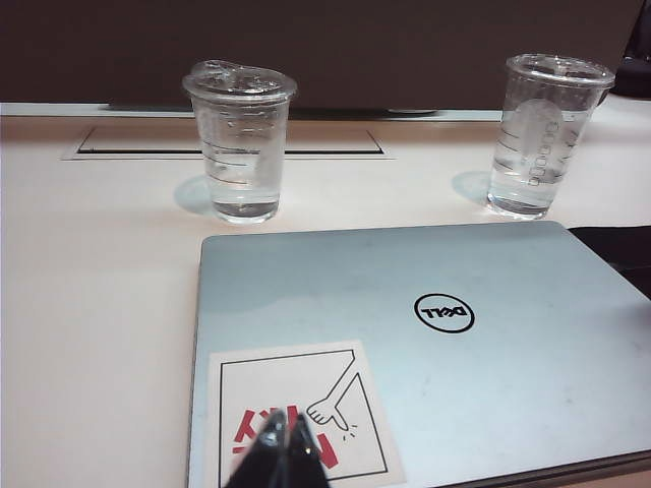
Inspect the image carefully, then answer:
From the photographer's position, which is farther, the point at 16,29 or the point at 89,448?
the point at 16,29

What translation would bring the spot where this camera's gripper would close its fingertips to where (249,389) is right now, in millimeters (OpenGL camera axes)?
(-36, -40, -155)

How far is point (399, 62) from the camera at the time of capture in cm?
67.5

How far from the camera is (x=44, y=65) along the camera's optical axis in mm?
601

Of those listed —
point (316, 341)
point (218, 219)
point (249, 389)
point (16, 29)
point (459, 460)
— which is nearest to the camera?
point (459, 460)

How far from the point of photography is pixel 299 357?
271 millimetres

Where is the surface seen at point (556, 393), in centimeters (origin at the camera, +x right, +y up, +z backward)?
(12.6, -8.4, -26.2)

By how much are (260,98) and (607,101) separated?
0.856 meters

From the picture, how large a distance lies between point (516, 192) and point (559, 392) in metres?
0.252

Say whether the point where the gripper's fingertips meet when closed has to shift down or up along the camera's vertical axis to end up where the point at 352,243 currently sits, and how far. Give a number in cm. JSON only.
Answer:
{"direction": "up", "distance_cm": 3.9}

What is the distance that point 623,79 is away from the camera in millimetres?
981

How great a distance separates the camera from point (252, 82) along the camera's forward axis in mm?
387

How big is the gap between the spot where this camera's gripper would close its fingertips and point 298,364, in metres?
0.175

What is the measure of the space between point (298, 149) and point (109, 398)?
0.405 meters

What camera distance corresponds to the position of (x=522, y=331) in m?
0.303

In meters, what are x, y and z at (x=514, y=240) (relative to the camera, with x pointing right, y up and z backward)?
(0.157, 0.004, -0.403)

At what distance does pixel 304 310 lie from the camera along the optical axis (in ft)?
1.002

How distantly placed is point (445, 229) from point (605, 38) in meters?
0.527

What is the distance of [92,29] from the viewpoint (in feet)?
1.920

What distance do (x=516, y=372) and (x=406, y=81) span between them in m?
0.529

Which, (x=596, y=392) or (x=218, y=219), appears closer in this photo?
(x=596, y=392)

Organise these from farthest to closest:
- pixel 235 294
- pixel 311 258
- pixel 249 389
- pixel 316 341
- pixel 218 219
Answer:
pixel 218 219 > pixel 311 258 > pixel 235 294 > pixel 316 341 > pixel 249 389

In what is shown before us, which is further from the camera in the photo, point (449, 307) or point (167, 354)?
point (449, 307)

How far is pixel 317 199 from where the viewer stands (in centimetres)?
48.3

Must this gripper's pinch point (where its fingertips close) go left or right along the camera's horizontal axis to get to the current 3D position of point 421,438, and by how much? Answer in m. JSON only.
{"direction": "right", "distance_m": 0.053}

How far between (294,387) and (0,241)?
0.968ft

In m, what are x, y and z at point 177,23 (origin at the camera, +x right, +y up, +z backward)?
(-0.201, 0.285, -0.597)
